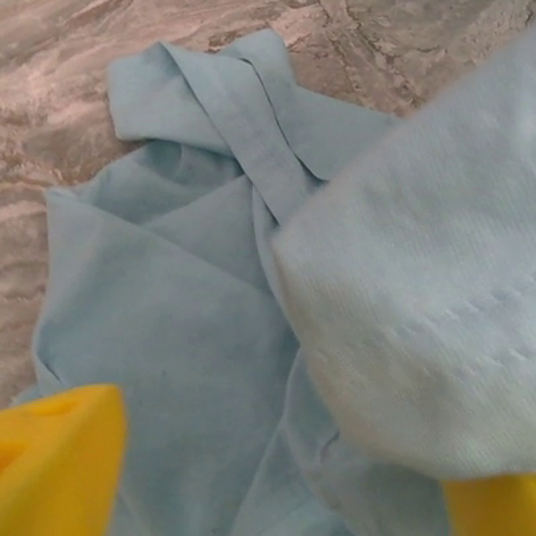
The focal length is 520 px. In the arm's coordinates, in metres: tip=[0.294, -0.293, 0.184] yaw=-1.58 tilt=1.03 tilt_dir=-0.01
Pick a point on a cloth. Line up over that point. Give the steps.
Cloth: at (483, 283)
Going straight down, the gripper lands at: (278, 496)
Gap right in the image ≈ 0.023 m
Gap up in the image ≈ 0.004 m
Image right, in the arm's axes = (cos(yaw), sin(yaw)) = (cos(-1.58), sin(-1.58)) = (-0.009, -1.000)
Image up, in the arm's axes = (-sin(yaw), cos(yaw)) = (1.000, -0.009)
Move = gap right * image right + gap up * image up = 0.023 * (-0.009, -1.000) + 0.004 * (1.000, -0.009) = (0.004, -0.023) m
Goal = tip + move = (0.294, -0.293) + (0.004, -0.023) = (0.298, -0.316) m
Distance to move = sqrt(0.004^2 + (-0.023)^2) = 0.023 m
Lined up before moving (within 0.02 m)? 0.023 >= 0.02, so no
